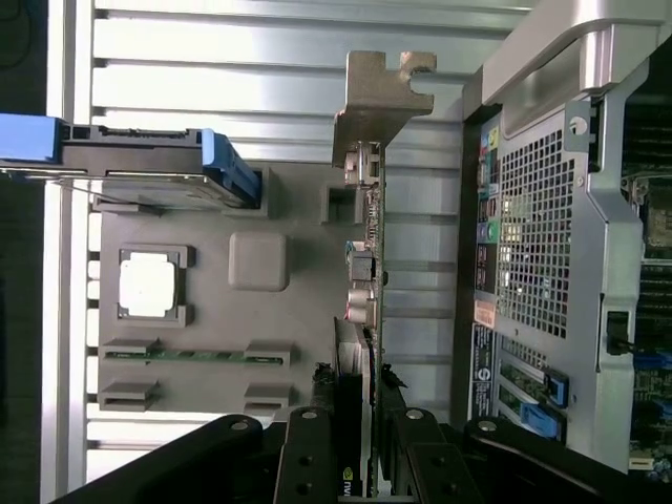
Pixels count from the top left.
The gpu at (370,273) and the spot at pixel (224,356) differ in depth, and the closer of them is the gpu at (370,273).
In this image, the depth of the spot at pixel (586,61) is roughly 19.0 cm.
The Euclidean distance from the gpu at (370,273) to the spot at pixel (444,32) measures 28.9 cm.
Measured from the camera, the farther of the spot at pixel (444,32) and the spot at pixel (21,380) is the spot at pixel (21,380).
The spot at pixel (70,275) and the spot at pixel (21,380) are 117.7 cm apart.
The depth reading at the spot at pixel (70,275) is 34.1 cm.
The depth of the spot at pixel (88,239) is 33.9 cm.
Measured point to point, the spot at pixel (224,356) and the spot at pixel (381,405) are 22.3 cm apart.
